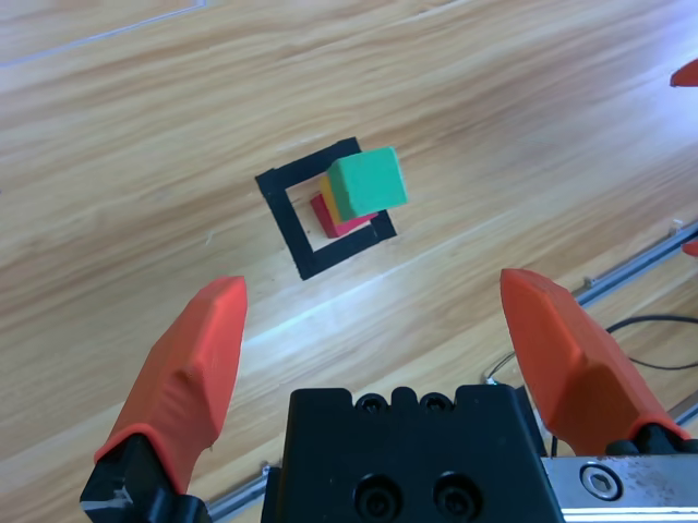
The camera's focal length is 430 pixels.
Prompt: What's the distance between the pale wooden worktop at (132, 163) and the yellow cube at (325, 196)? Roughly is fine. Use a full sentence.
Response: A string stretched from the pale wooden worktop at (132, 163) to the yellow cube at (325, 196) would measure 6 inches.

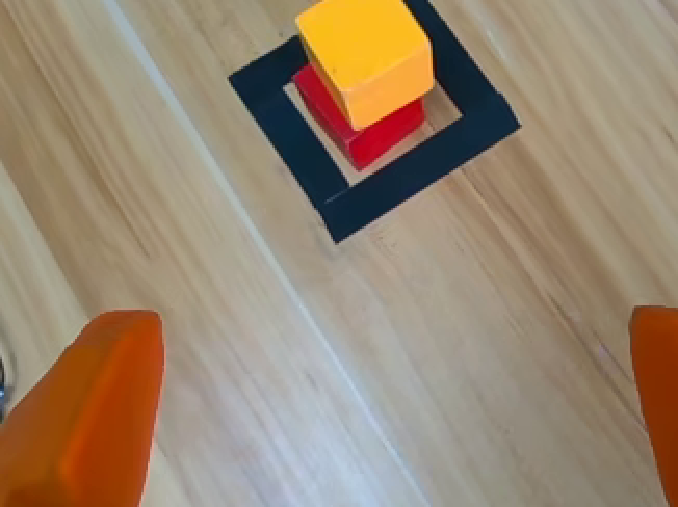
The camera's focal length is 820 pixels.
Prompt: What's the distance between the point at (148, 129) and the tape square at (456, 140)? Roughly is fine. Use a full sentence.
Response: A string stretched from the point at (148, 129) to the tape square at (456, 140) would measure 6 inches.

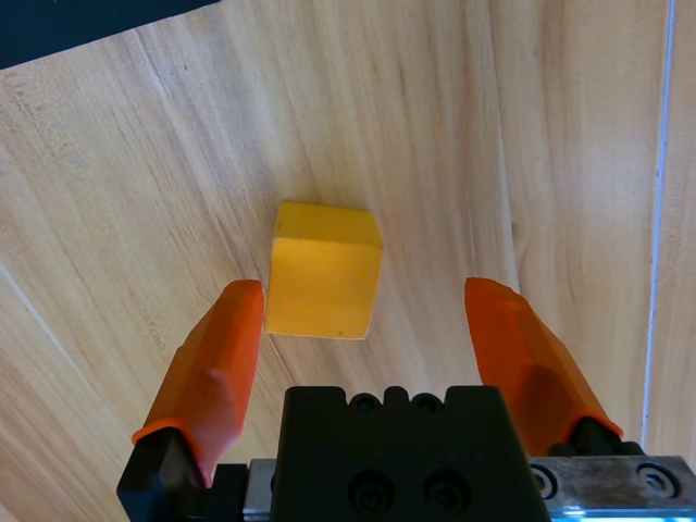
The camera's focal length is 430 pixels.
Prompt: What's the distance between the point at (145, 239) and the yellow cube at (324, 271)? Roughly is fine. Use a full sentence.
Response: A string stretched from the point at (145, 239) to the yellow cube at (324, 271) would measure 3 inches.

